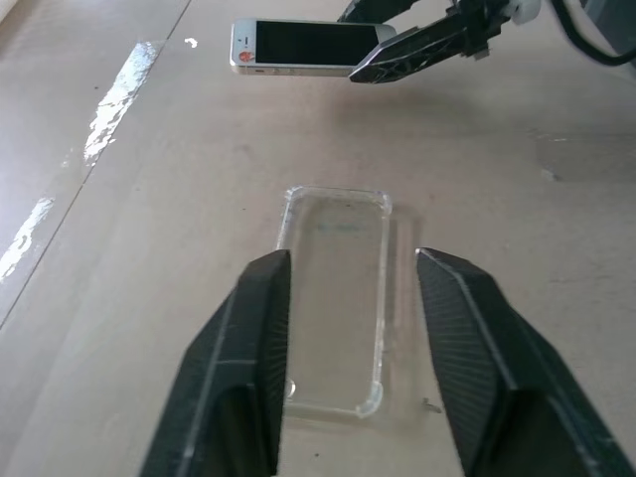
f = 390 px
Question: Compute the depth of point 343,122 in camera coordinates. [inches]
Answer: 11.4 inches

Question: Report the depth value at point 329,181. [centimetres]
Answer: 25.8 centimetres

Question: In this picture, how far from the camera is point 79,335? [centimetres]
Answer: 20.8 centimetres

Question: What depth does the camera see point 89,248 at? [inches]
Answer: 9.3 inches

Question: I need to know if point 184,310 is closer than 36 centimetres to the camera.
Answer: yes

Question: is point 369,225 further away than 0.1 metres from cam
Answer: yes

